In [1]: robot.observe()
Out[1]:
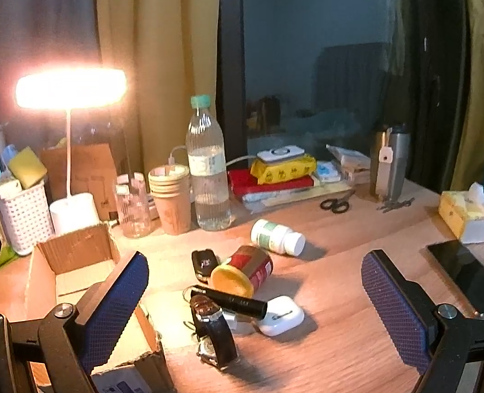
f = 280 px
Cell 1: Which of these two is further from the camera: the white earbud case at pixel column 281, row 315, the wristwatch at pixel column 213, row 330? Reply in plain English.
Out of the white earbud case at pixel column 281, row 315 and the wristwatch at pixel column 213, row 330, the one further from the camera is the white earbud case.
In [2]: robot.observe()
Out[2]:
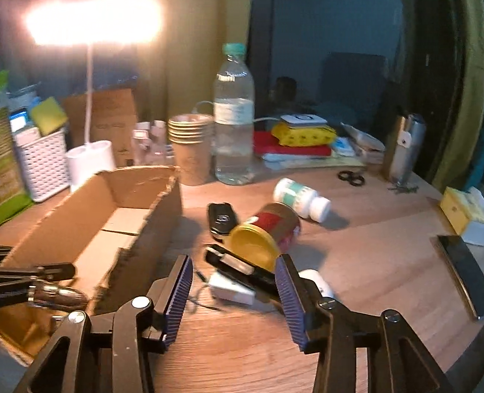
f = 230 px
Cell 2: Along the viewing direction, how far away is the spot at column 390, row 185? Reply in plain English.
The spot at column 390, row 185 has a depth from the camera of 0.410 m.
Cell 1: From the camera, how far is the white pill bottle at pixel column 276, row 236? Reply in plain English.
The z-distance from the camera to the white pill bottle at pixel column 276, row 236 is 0.405 m.
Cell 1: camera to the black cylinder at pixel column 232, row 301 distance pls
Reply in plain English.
The estimated depth of the black cylinder at pixel column 232, row 301 from the camera is 0.283 m.
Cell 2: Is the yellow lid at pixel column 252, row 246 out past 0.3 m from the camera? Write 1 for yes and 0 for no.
0
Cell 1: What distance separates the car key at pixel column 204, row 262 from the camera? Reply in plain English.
The estimated depth of the car key at pixel column 204, row 262 from the camera is 0.388 m.
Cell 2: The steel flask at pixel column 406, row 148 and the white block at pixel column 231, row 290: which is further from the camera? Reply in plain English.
Comparing how far the steel flask at pixel column 406, row 148 and the white block at pixel column 231, row 290 are from the camera, the farther is the steel flask.
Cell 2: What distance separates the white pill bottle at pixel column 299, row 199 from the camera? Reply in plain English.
The estimated depth of the white pill bottle at pixel column 299, row 199 from the camera is 0.296 m.
